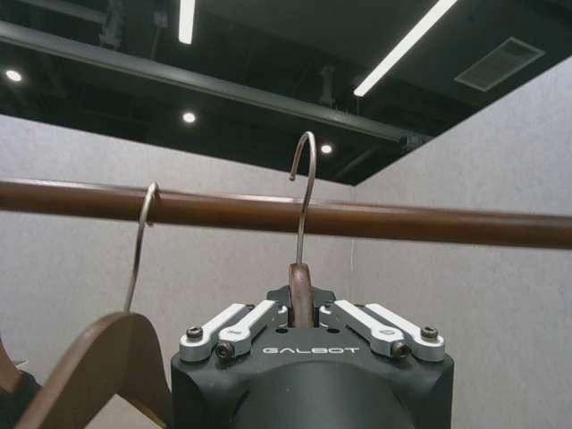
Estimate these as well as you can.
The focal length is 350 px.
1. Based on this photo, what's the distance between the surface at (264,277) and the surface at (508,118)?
approx. 140 centimetres
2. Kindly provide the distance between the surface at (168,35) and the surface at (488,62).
approx. 331 centimetres
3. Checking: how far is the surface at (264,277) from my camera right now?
approx. 203 centimetres
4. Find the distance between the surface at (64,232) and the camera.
approx. 172 centimetres
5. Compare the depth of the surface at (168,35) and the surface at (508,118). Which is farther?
the surface at (168,35)
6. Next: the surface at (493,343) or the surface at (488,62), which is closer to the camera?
the surface at (493,343)
